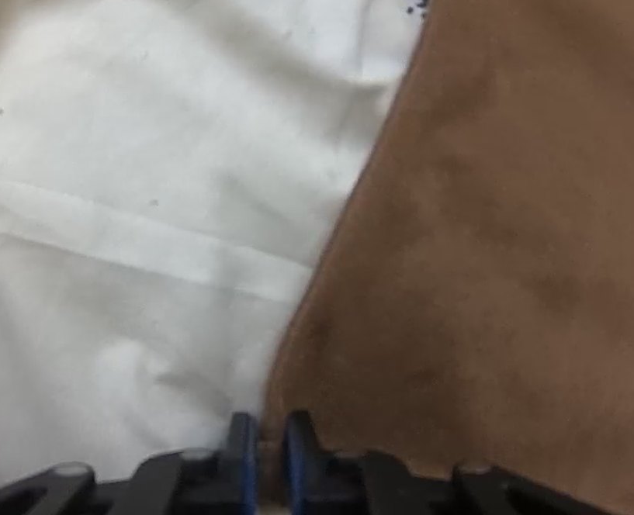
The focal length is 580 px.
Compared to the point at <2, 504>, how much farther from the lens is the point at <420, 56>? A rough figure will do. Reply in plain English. That's about 89 mm.
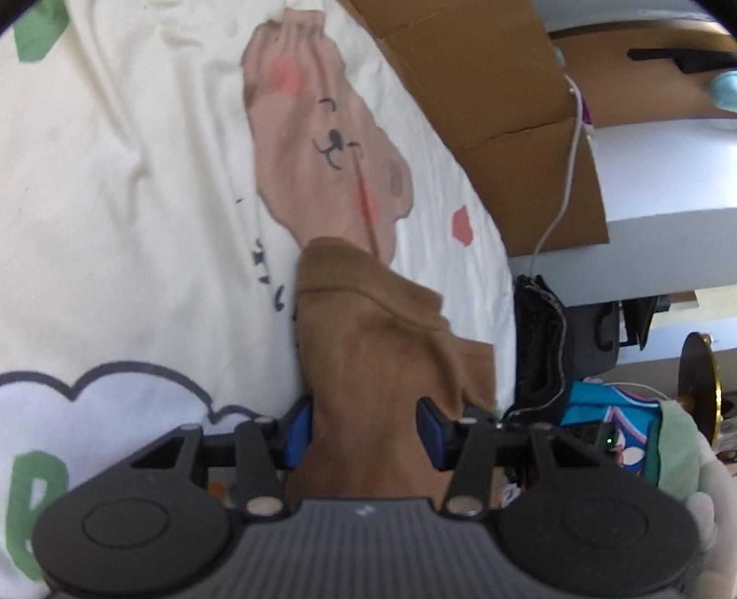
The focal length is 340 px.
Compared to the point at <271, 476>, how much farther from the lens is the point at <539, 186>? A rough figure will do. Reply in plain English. That's about 409 mm.
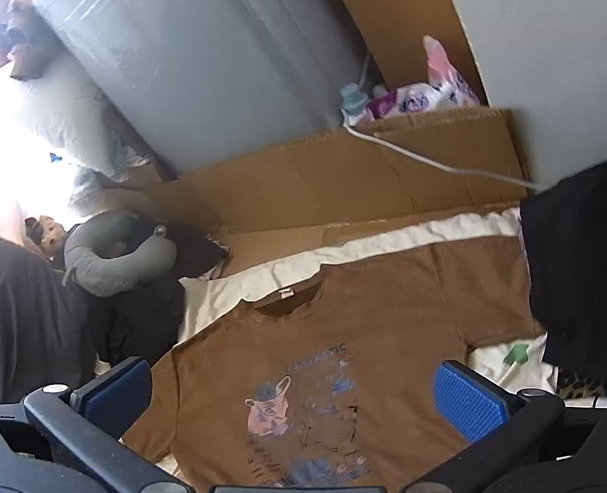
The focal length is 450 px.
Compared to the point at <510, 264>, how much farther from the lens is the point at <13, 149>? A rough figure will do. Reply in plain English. That's about 331 mm.
